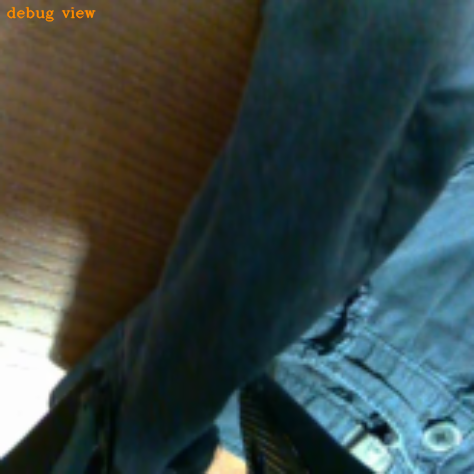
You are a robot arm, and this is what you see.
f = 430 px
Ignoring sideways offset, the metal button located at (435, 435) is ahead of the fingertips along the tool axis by 45 millimetres.
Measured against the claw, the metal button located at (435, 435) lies right.
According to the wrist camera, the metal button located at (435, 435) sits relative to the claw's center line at 70 millimetres down.
